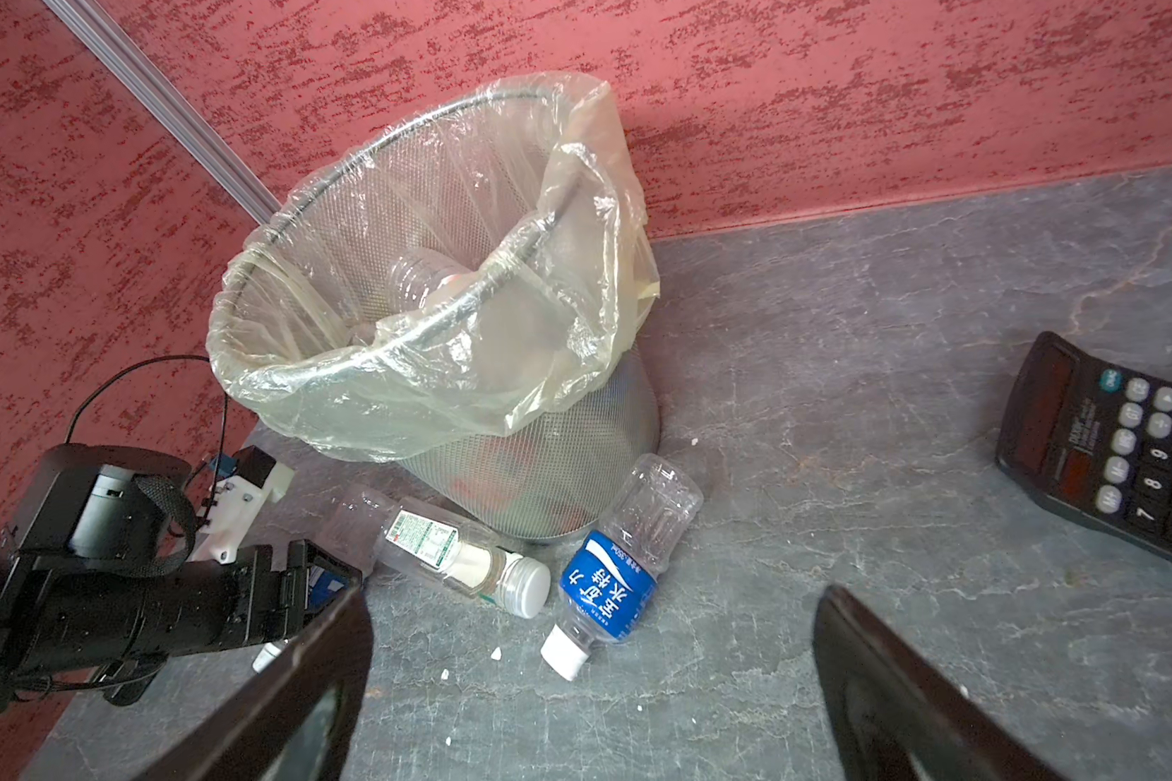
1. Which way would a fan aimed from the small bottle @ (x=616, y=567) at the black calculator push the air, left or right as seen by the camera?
right
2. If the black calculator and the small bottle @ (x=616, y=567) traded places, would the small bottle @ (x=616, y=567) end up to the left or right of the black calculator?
right
